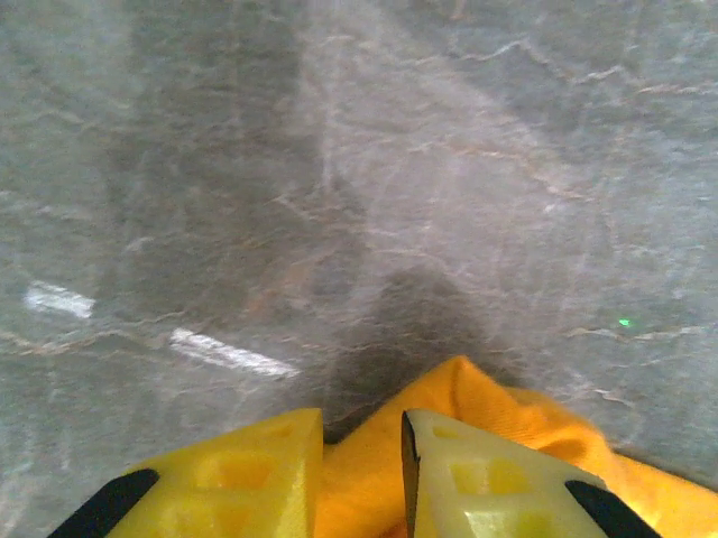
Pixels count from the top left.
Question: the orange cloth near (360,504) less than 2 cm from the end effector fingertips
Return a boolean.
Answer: False

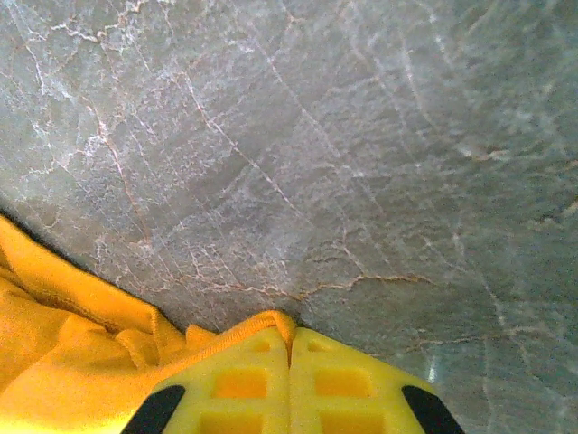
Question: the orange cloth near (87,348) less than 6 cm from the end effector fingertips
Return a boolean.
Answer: False

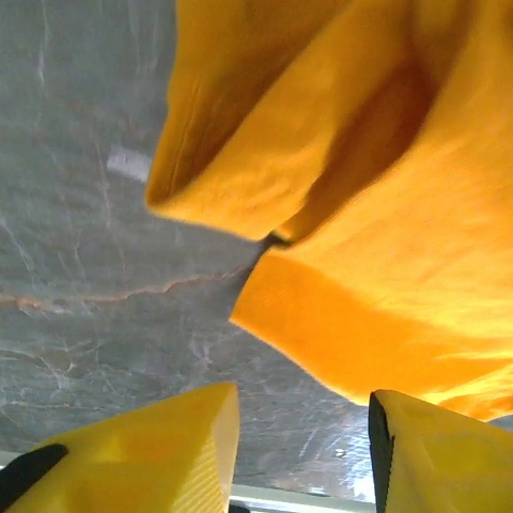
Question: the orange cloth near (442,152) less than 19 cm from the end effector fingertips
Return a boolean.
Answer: True

